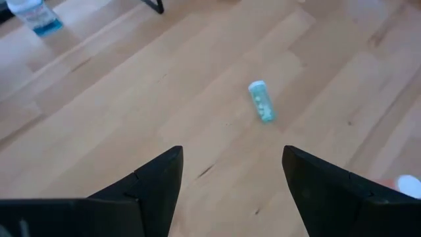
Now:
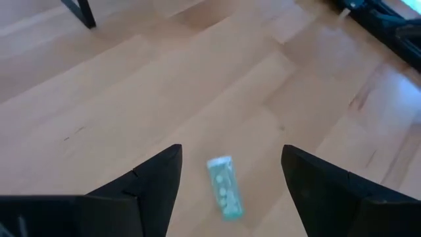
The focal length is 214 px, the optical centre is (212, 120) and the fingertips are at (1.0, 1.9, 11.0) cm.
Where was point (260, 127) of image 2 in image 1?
[286, 65]
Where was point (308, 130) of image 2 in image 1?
[326, 65]
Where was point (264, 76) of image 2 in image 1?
[288, 29]
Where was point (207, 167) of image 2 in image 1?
[248, 90]
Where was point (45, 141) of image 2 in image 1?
[146, 83]
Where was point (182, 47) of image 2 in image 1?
[223, 17]
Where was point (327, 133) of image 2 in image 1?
[343, 66]
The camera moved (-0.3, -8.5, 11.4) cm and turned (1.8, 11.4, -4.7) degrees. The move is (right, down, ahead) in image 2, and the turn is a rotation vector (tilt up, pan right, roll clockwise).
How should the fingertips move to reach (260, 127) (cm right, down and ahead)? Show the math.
Same point in image 1: (286, 65)
Lens distortion: small
Corrected for the turn = (286, 65) rotated by (-1.8, -11.4, 4.7) degrees = (244, 79)
Shift in y = 79 − 127 = -48 px
Pixels from centre = 79 − 120 = -41 px
Depth = (focal length × move down − pixels from centre × move ahead) ÷ shift = (214 × (-8.5) − (-41) × 11.4) ÷ (-48) = (-1819 − (-467.4)) ÷ (-48) = -1351.6 ÷ (-48) = 28.2 cm
Right of the camera = (x − centre x) × depth ÷ focal length = (260 − 212) × 28.2 ÷ 214 = 6.3 cm
Down from the camera = (y − centre y) × depth ÷ focal length = (127 − 120) × 28.2 ÷ 214 = 0.9 cm
From the fingertips = (right, down, depth) − fingertips = (6.3, 0.9, 28.2) − (1.0, 1.9, 11.0) = (5.3, -1.0, 17.2) cm
If I closed now, would that point be between the fingertips? no
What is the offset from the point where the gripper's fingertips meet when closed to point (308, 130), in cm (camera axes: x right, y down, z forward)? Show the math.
Same point in image 1: (326, 65)
Lens distortion: small
Corrected for the turn = (326, 65) rotated by (-1.8, -11.4, 4.7) degrees = (279, 83)
Shift in y = 83 − 130 = -47 px
Pixels from centre = 83 − 120 = -37 px
Depth = (focal length × move down − pixels from centre × move ahead) ÷ shift = (214 × (-8.5) − (-37) × 11.4) ÷ (-47) = (-1819 − (-421.8)) ÷ (-47) = -1397.2 ÷ (-47) = 29.7 cm
Right of the camera = (x − centre x) × depth ÷ focal length = (308 − 212) × 29.7 ÷ 214 = 13.3 cm
Down from the camera = (y − centre y) × depth ÷ focal length = (130 − 120) × 29.7 ÷ 214 = 1.4 cm
From the fingertips = (right, down, depth) − fingertips = (13.3, 1.4, 29.7) − (1.0, 1.9, 11.0) = (12.3, -0.5, 18.7) cm
If I closed now, would that point be between the fingertips? no
